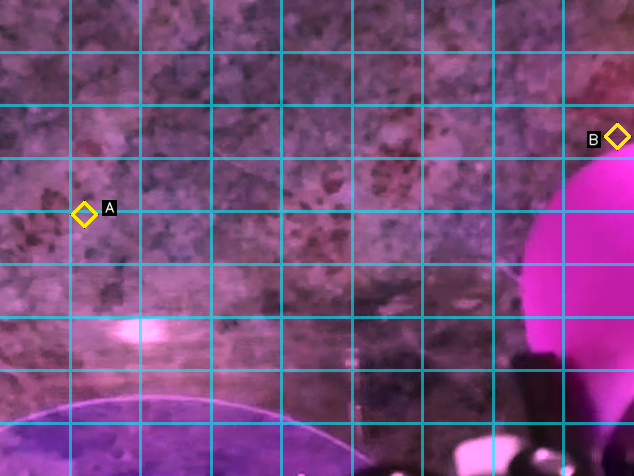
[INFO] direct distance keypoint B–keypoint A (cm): 12.0
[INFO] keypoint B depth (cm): 23.0
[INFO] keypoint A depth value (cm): 23.0
